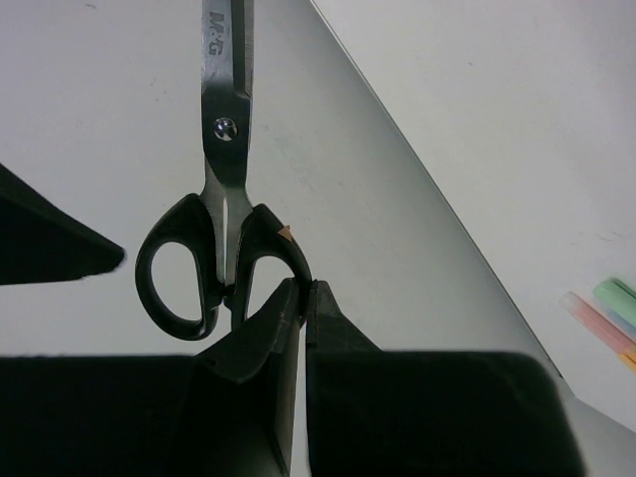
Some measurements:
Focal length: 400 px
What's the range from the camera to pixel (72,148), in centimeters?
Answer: ~50.9 cm
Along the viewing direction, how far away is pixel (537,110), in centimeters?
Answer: ~29.3 cm
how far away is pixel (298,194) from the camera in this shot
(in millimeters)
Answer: ~566 mm
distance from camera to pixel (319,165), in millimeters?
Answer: ~565 mm
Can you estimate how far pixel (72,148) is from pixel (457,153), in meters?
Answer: ~0.473 m
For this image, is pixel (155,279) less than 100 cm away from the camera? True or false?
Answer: true
